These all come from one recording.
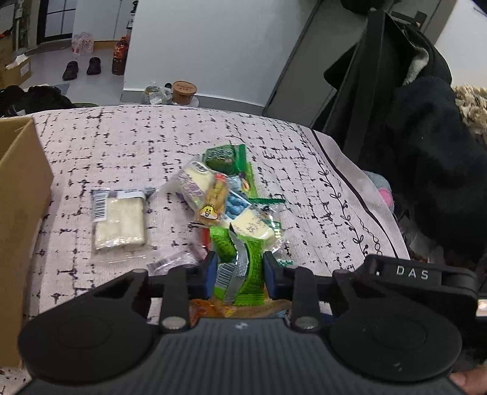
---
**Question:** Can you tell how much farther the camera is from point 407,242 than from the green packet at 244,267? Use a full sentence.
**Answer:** The front-to-back separation from the green packet at 244,267 back to point 407,242 is 7.9 inches.

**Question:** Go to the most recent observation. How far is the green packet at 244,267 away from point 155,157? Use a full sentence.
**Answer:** The direct distance between the green packet at 244,267 and point 155,157 works out to 7.8 inches.

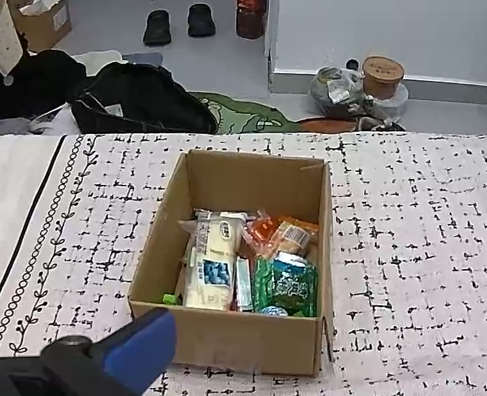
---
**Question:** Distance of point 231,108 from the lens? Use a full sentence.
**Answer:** Along the camera's viewing axis, point 231,108 is 61.8 inches out.

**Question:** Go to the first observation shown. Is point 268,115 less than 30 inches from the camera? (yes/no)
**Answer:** No

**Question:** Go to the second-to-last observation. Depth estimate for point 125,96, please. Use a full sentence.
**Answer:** The range from the camera to point 125,96 is 42.2 inches.

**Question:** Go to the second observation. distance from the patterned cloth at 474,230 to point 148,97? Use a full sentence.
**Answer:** A string stretched from the patterned cloth at 474,230 to point 148,97 would measure 38.2 inches.

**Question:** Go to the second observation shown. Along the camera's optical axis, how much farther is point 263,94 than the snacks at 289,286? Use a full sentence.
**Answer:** Seen from the camera, point 263,94 lies further off than the snacks at 289,286 by about 47.8 inches.

